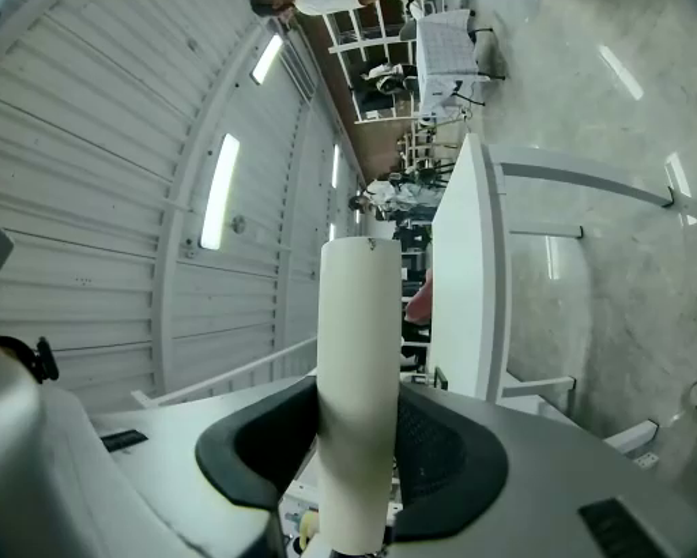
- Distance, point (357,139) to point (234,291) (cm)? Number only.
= 432.6
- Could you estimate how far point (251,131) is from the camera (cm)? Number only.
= 230.6
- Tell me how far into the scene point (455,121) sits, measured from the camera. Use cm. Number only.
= 231.0
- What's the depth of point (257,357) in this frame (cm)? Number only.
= 272.4
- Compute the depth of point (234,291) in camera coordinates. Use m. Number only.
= 2.336
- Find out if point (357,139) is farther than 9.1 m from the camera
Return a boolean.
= False
